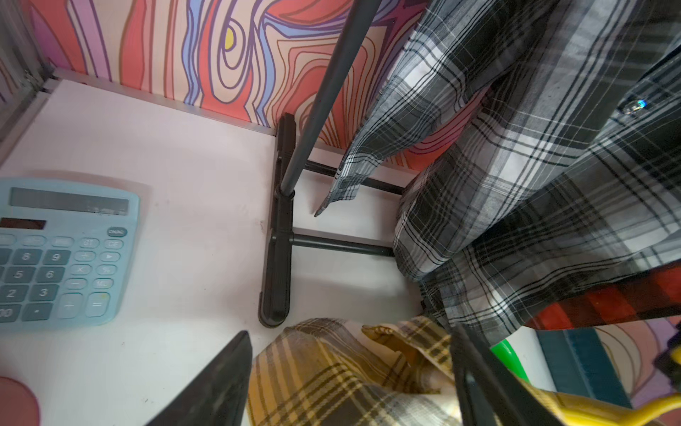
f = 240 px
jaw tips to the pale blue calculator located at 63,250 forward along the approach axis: 6 in
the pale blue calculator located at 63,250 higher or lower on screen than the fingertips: Higher
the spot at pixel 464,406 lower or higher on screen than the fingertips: Lower
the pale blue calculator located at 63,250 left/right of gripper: Left
